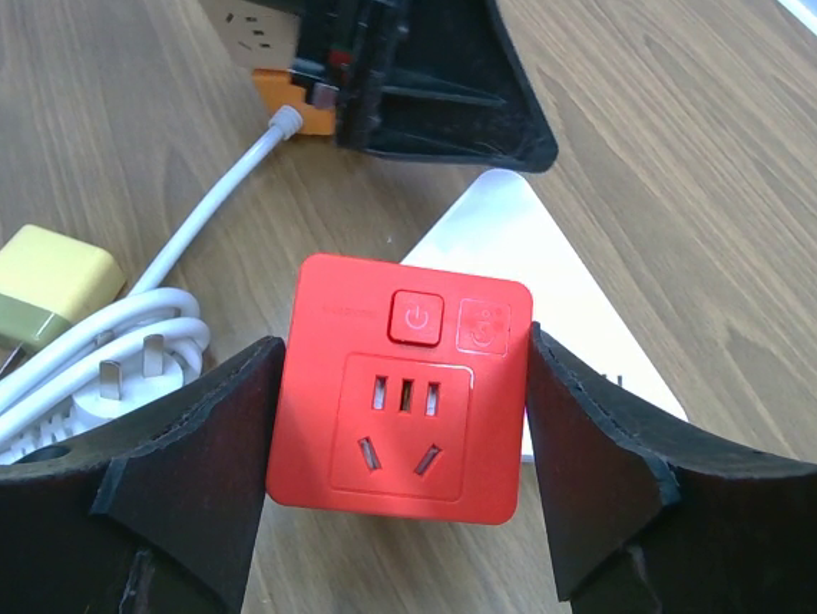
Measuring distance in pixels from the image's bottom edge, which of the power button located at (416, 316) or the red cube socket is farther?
The power button.
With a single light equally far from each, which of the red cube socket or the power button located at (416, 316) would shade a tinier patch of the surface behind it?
The power button.
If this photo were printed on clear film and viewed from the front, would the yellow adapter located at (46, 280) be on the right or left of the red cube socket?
Left.
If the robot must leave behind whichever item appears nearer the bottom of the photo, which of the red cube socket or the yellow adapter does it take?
The yellow adapter.
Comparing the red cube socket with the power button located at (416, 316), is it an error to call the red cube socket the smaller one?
Yes.
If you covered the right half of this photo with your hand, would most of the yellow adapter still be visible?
Yes.
